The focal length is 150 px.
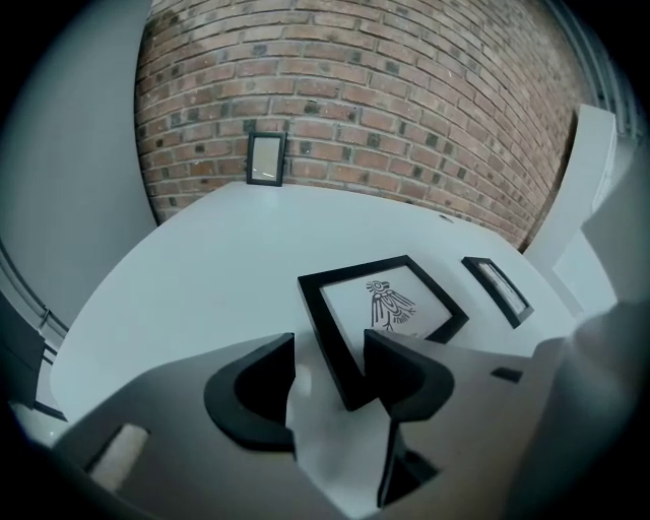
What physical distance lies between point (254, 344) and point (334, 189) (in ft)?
1.604

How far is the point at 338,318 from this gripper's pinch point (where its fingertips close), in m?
0.023

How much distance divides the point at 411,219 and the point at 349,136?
0.974ft

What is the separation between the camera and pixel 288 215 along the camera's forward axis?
0.278 metres

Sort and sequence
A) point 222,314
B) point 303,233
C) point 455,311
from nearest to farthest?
point 222,314 → point 455,311 → point 303,233

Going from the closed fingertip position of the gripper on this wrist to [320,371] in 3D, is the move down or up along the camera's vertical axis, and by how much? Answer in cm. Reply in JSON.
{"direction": "down", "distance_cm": 3.0}

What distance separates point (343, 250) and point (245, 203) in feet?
0.803

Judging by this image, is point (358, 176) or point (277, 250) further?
point (358, 176)

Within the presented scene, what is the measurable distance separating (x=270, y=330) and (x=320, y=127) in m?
0.492

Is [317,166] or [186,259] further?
[317,166]

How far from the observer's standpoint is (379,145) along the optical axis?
15.37 inches

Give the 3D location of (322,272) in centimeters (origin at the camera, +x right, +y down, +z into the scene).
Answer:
(-0.5, 1.7, 16.9)

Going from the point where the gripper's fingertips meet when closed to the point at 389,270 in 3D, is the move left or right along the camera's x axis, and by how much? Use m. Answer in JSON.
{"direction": "right", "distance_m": 0.072}

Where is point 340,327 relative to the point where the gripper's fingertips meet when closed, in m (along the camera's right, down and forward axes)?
(0.003, 0.007, 0.015)

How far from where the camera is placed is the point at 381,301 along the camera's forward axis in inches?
5.95

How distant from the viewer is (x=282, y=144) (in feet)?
1.176

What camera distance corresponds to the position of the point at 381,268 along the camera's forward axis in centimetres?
18.7

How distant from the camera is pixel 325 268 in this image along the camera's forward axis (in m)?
0.183

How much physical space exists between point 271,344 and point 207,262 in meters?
0.153

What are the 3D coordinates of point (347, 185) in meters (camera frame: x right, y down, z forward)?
(0.066, -0.236, 0.470)

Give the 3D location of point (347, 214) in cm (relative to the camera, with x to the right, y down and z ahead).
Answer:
(4.4, -9.2, 32.0)

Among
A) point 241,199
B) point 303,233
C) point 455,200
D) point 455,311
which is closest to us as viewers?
point 455,311

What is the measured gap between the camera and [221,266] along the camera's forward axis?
0.159m

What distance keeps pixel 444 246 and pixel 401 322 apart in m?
0.252

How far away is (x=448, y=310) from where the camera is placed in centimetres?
14.7

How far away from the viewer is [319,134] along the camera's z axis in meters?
0.369

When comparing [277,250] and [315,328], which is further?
[277,250]
